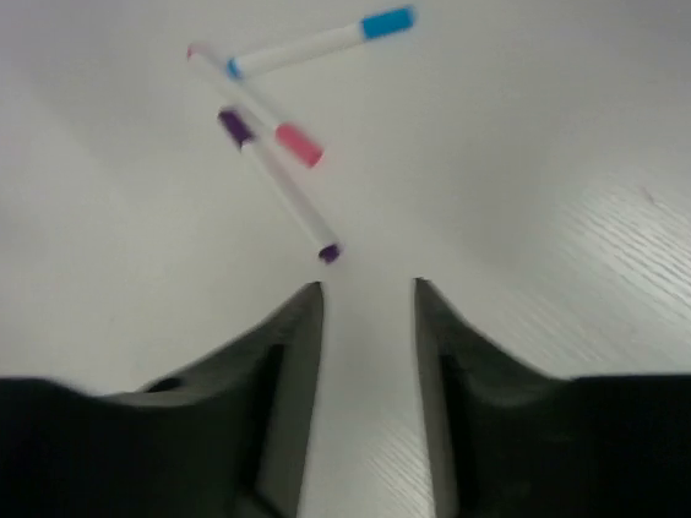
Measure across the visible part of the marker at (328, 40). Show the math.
True size ≈ 12.3 cm
Opposite edges: (227, 71), (413, 15)
Size in pixels = sqrt((413 - 227)^2 + (71 - 15)^2) = 194 px
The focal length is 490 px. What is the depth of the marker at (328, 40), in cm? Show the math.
Distance = focal length * true size / size in pixels = 490 * 12.3 / 194 = 31.1 cm
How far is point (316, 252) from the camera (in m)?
0.284
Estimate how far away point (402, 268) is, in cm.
27.0
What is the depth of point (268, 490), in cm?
8.5
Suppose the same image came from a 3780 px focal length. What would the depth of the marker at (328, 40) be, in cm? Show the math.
Distance = focal length * true size / size in pixels = 3780 * 12.3 / 194 = 239.7 cm
